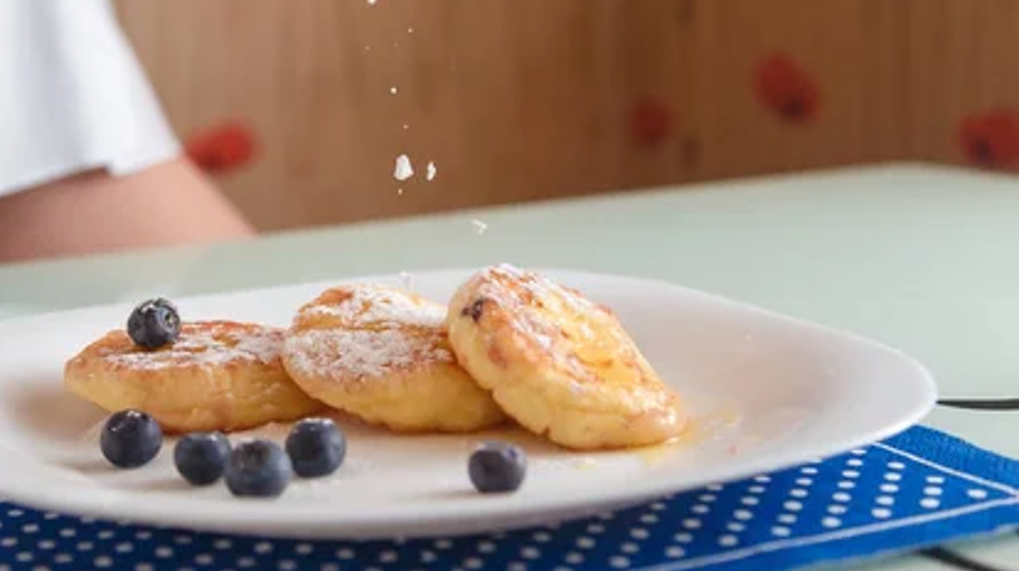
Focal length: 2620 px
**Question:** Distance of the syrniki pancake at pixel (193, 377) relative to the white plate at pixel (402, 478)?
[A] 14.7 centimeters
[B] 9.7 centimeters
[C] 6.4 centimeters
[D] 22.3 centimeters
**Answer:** [C] 6.4 centimeters

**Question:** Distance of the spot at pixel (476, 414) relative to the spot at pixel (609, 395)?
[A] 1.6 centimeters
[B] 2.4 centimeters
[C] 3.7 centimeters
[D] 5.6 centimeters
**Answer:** [C] 3.7 centimeters

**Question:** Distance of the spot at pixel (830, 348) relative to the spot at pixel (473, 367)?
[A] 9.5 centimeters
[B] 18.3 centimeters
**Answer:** [A] 9.5 centimeters

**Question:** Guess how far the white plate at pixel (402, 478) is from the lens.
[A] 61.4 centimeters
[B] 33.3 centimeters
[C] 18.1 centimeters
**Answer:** [A] 61.4 centimeters

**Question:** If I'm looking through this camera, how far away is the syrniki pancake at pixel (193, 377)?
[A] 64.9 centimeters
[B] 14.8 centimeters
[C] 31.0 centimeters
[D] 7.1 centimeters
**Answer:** [A] 64.9 centimeters

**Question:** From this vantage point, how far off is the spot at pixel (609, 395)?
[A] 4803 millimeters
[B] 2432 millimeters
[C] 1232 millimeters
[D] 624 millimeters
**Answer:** [D] 624 millimeters

